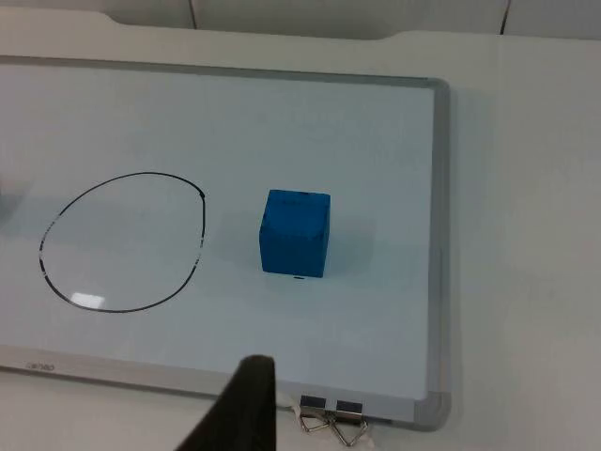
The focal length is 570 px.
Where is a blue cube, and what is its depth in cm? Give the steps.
Position in the image: (295, 225)
Edges: (290, 274), (297, 191)
Apparent size = √((297 − 290)² + (274 − 191)²) = 83 px
True size ≈ 6.8 cm
Depth = focal length × true size / apparent size = 570 × 6.8 / 83 = 46.7 cm
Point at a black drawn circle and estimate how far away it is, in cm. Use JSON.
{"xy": [148, 173], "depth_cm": 56.1}
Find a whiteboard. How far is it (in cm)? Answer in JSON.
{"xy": [153, 246], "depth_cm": 50.0}
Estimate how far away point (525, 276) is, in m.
0.469
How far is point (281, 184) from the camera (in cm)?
54.3
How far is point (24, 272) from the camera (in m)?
0.490
